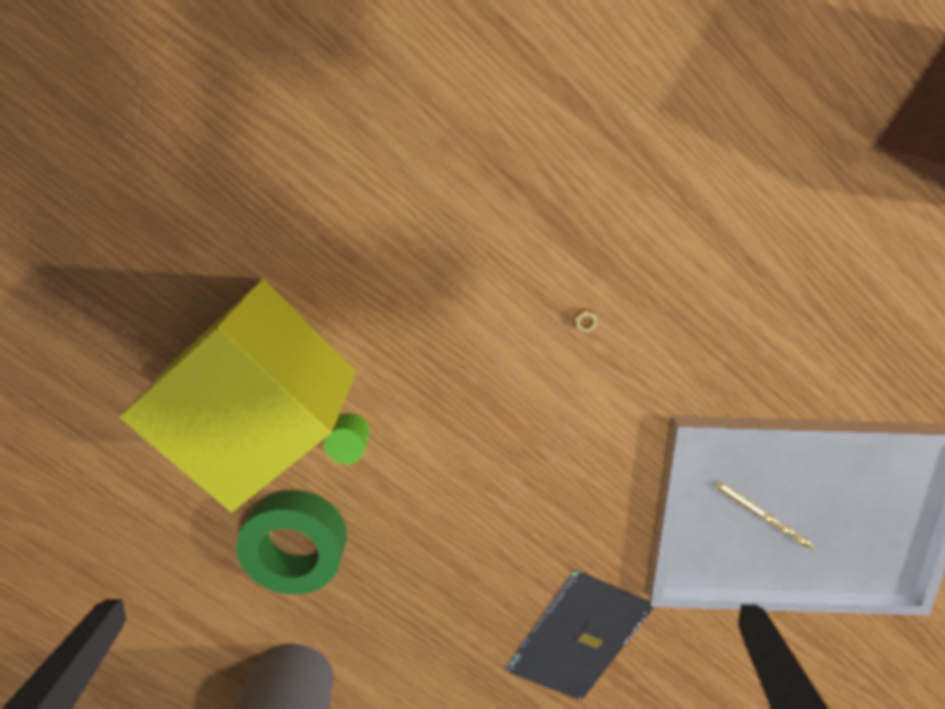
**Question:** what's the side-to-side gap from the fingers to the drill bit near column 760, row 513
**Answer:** 150 millimeters to the right

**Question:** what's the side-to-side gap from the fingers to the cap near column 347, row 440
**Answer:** 62 millimeters to the left

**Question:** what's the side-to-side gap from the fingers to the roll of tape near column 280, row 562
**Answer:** 106 millimeters to the left

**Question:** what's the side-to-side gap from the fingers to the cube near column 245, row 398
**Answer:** 92 millimeters to the left

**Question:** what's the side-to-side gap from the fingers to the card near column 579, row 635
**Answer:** 60 millimeters to the right

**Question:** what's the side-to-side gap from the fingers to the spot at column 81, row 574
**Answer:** 224 millimeters to the left

